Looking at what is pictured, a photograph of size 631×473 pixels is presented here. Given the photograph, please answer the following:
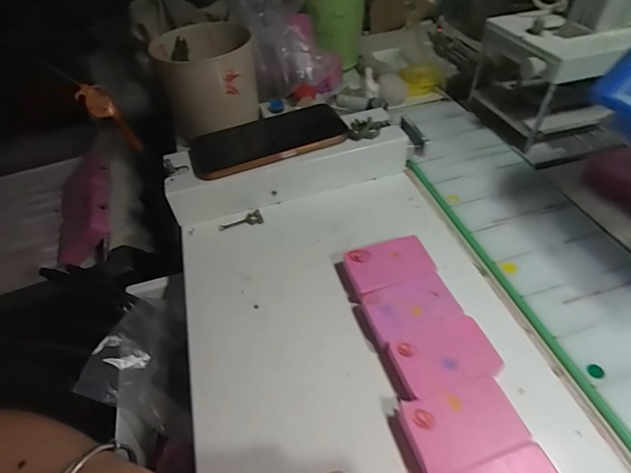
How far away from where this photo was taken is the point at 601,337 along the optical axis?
11.06 inches

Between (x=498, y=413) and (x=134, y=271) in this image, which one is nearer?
(x=498, y=413)

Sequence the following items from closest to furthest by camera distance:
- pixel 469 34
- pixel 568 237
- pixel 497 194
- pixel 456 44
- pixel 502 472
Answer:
1. pixel 502 472
2. pixel 568 237
3. pixel 497 194
4. pixel 456 44
5. pixel 469 34

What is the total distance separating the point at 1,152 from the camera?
0.729 metres

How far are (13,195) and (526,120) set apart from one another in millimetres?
779

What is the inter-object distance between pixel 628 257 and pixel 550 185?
103mm

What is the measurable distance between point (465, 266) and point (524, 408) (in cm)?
12.4

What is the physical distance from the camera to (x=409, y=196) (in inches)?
16.07

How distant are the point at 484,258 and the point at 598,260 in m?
0.091

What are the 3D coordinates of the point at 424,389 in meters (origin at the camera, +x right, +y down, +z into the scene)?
(0.072, 0.101, 0.254)

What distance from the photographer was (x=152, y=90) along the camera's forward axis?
768mm

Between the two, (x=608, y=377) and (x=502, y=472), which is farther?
(x=608, y=377)

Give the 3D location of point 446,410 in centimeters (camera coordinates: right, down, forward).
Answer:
(8.4, 11.1, 24.5)

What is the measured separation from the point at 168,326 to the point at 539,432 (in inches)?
12.54

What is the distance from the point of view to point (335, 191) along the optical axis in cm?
42.7

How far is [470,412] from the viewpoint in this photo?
24.3 centimetres

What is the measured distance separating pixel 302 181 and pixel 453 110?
0.814ft

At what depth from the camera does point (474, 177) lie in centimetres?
41.5

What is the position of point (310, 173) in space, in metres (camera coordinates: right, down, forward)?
(-0.005, -0.067, 0.407)

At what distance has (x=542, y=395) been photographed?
263 mm

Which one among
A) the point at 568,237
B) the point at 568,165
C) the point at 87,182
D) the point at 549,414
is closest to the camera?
the point at 549,414

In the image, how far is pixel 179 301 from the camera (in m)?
0.391

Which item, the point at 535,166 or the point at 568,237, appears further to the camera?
the point at 535,166
